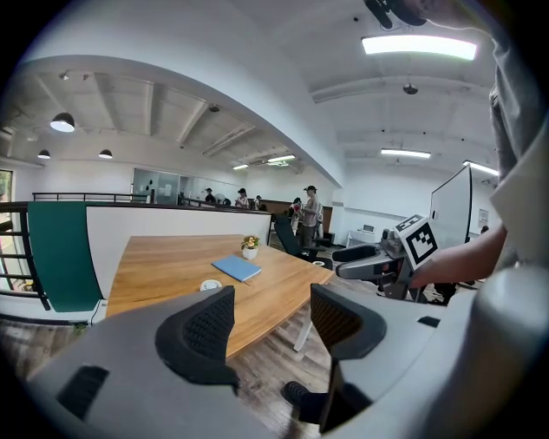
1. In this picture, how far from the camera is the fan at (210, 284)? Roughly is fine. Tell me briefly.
0.4 metres from the camera.
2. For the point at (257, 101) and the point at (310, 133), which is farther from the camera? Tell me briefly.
Looks like the point at (310, 133).
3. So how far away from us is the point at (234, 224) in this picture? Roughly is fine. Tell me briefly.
Looks like 1.3 metres.
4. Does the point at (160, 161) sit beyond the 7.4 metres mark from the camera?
Nope.
